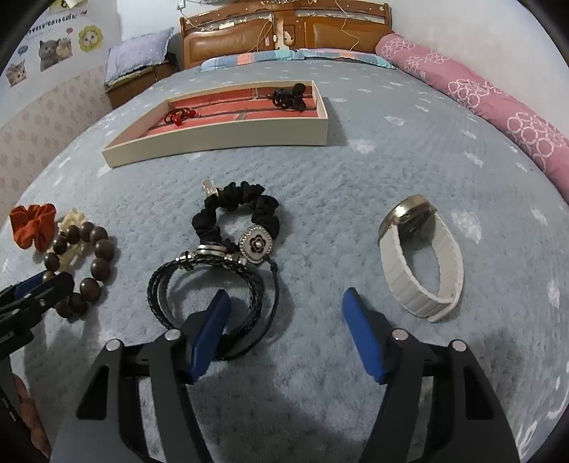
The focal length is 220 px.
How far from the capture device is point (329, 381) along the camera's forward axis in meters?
0.088

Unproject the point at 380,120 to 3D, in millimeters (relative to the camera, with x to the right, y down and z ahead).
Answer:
(151, -179, 291)

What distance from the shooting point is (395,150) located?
0.226m

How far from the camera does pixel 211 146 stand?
23.8 centimetres

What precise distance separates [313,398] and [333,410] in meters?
0.012

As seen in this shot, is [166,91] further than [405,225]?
Yes

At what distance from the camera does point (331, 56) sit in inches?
41.11

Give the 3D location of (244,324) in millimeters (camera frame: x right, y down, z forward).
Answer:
(-21, 47, 105)

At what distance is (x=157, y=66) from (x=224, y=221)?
1.907 meters

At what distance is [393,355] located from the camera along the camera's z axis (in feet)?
0.210

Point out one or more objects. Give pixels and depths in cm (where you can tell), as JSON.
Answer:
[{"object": "white-strap watch", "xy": [423, 256], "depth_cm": 13.3}, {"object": "pink bolster", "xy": [479, 99]}, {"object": "wooden headboard", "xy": [284, 28]}, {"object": "nightstand", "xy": [139, 82], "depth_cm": 117.4}, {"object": "red-lined jewelry tray", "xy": [221, 133], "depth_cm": 22.4}, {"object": "black braided bracelet", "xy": [206, 291]}]

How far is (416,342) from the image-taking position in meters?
0.064

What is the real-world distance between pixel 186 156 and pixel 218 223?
0.439 feet

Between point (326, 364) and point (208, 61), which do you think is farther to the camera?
point (208, 61)

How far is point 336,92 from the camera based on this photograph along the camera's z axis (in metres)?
0.417

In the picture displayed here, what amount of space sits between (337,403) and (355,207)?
0.137 metres

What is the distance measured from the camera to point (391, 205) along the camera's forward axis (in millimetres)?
167

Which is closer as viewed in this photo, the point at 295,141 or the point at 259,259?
the point at 259,259
